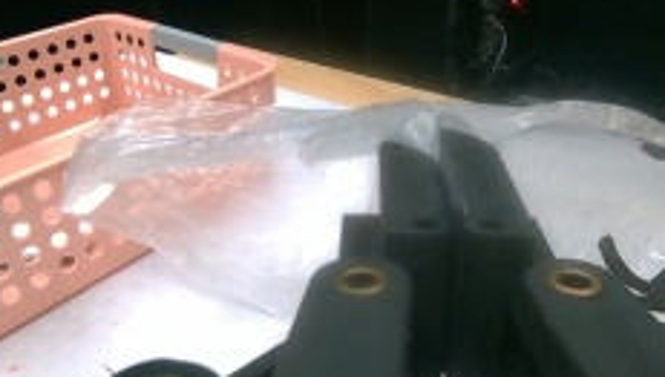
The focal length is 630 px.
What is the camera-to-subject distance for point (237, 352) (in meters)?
0.302

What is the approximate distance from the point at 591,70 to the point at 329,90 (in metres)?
1.548

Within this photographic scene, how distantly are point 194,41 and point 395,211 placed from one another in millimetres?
388

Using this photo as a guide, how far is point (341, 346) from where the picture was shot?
6.2cm

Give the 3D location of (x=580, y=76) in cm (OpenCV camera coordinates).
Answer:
(78.9, -35.7, 192.0)

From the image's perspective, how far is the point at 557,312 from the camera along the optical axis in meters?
0.065

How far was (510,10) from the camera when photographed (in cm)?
201.3

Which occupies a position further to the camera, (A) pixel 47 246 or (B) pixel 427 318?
(A) pixel 47 246

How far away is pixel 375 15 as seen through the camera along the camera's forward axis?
1.438 meters

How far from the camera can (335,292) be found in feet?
0.232

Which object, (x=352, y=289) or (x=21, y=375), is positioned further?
(x=21, y=375)

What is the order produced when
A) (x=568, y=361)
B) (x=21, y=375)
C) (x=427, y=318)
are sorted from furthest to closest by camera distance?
(x=21, y=375) → (x=427, y=318) → (x=568, y=361)

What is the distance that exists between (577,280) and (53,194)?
0.966 feet

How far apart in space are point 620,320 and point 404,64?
5.145 ft

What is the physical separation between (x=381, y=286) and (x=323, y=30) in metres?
1.474

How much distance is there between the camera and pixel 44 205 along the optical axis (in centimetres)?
31.5

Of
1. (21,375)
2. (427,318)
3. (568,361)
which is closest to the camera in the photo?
(568,361)

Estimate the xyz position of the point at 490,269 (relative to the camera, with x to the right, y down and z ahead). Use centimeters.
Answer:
(2.0, 1.0, 7.9)

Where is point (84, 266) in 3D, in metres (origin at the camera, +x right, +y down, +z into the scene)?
(-0.131, 0.041, 0.347)

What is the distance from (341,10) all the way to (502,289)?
1.424 m

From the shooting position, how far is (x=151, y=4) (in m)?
1.387

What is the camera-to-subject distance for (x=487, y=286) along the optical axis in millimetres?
79

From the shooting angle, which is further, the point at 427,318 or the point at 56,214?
the point at 56,214
